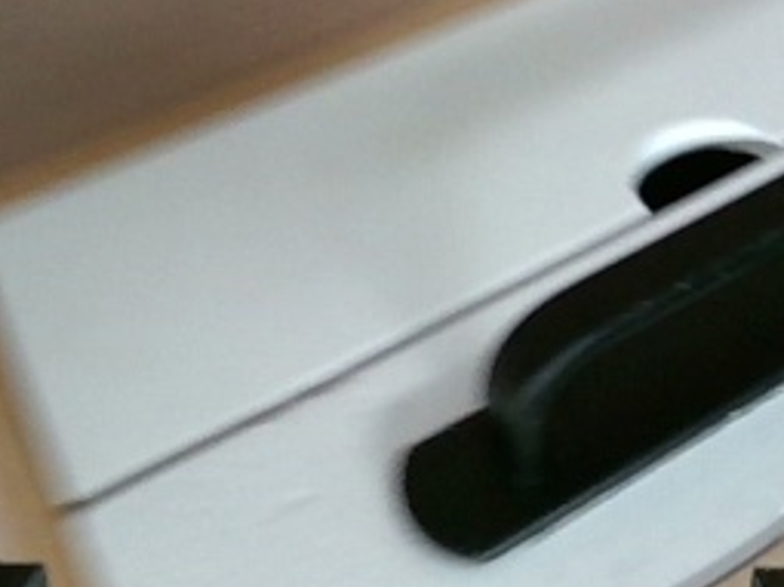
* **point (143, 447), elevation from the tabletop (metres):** 0.10
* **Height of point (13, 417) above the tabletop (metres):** 0.07
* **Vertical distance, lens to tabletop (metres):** 0.27
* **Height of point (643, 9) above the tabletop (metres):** 0.04
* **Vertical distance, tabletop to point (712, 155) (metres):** 0.10
